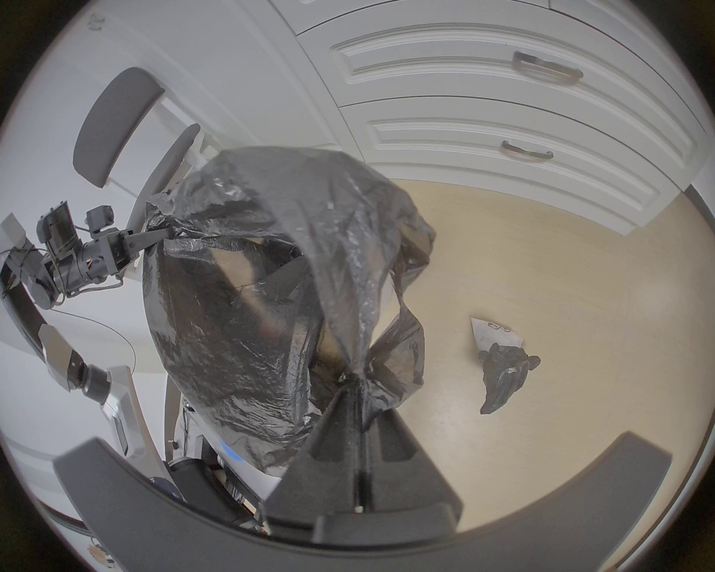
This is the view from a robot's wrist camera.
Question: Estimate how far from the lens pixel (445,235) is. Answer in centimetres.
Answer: It's roughly 44.9 cm from the lens.

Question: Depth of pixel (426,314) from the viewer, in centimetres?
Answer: About 42.1 cm.

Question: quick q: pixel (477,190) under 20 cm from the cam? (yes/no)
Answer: no

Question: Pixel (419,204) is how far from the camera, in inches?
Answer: Its depth is about 19.4 in.

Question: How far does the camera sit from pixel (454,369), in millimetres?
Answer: It's about 369 mm away.

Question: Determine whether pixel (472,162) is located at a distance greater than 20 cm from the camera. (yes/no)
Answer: yes

